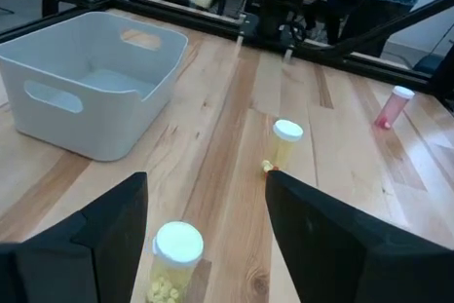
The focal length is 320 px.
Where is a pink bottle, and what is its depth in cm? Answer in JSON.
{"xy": [403, 94], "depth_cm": 45.9}
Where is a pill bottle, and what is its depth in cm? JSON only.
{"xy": [177, 241], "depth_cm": 18.3}
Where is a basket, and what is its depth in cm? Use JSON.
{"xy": [89, 68], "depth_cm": 44.3}
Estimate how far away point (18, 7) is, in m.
3.24
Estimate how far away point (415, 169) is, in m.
0.41
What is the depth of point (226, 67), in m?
0.57
